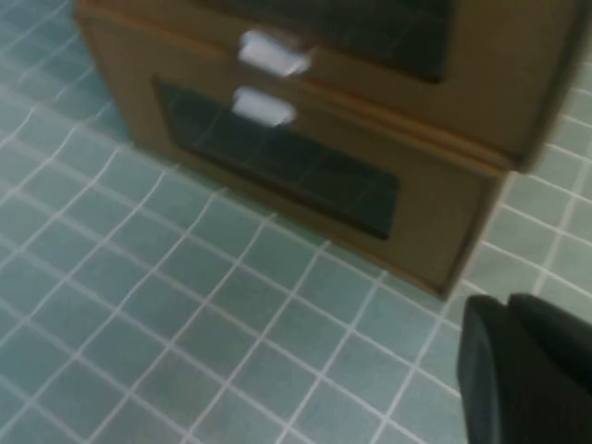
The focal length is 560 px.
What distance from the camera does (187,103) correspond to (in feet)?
1.324

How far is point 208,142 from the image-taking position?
1.426 feet

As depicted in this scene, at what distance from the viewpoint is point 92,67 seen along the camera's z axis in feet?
1.856

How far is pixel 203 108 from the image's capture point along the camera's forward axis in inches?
15.71

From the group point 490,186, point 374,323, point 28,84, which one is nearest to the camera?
point 490,186

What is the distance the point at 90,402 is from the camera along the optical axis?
37.7cm

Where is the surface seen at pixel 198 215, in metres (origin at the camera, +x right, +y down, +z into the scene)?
(-0.075, -0.011, 0.464)

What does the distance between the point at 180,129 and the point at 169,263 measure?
0.105m

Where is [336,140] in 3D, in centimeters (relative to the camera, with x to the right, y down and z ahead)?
(2.9, -5.3, 33.7)

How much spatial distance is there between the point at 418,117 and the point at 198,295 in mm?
218

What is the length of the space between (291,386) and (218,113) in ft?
0.645

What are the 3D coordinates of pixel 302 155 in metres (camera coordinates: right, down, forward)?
(0.010, -0.049, 0.378)

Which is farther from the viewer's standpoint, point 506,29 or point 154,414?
point 154,414

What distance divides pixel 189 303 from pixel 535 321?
0.344 metres

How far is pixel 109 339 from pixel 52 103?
26.1cm

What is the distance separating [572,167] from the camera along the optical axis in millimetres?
487

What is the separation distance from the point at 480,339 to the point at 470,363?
0.010 metres

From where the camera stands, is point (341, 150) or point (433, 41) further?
point (341, 150)

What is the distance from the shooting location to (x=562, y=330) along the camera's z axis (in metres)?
0.094

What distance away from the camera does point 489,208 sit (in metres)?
0.315

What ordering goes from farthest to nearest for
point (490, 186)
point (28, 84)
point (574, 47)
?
point (28, 84) > point (490, 186) > point (574, 47)

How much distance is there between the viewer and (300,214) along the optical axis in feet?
1.449
